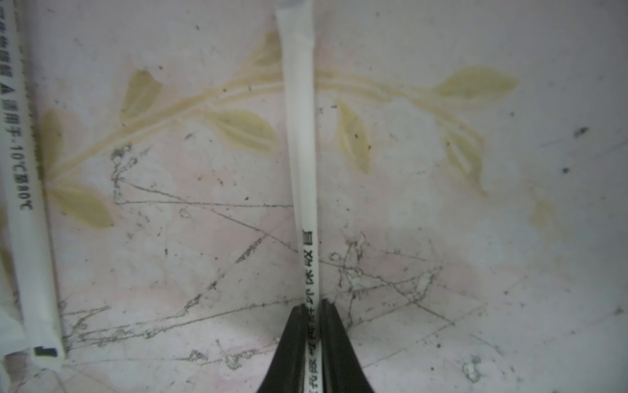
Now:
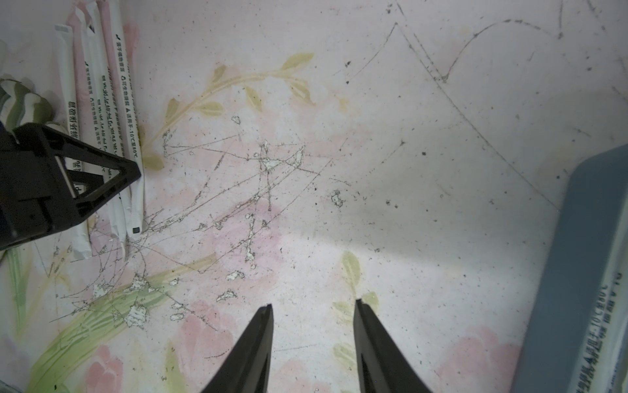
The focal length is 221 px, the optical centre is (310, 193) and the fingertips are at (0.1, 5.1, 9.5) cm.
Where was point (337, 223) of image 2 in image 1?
out of view
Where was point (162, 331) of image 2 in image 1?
out of view
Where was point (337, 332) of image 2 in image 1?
out of view
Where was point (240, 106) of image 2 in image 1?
[318, 145]
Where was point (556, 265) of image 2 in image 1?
out of view
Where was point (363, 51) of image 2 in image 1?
[621, 116]
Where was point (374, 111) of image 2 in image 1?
[594, 242]
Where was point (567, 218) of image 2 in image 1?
out of view
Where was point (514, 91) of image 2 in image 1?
out of view
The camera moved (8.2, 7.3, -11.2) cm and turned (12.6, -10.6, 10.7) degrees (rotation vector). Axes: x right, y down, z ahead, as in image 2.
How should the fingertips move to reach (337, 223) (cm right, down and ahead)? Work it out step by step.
Same point in image 1: out of view, so can't triangulate
Estimated depth ≈ 17.8 cm
Right of the camera ≈ 2.2 cm
Down from the camera ≈ 2.2 cm
From the fingertips = (right, down, depth) − fingertips = (2.2, 2.2, 17.8) − (0.1, 5.1, 9.5) = (2.1, -2.9, 8.3) cm
Between the fingers? no
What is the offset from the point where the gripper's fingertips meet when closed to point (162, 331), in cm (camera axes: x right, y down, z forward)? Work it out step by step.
Same point in image 1: out of view, so can't triangulate
Estimated depth ≈ 21.0 cm
Right of the camera ≈ -14.2 cm
Down from the camera ≈ 12.3 cm
From the fingertips = (right, down, depth) − fingertips = (-14.2, 12.3, 21.0) − (0.1, 5.1, 9.5) = (-14.3, 7.2, 11.5) cm
Between the fingers? no
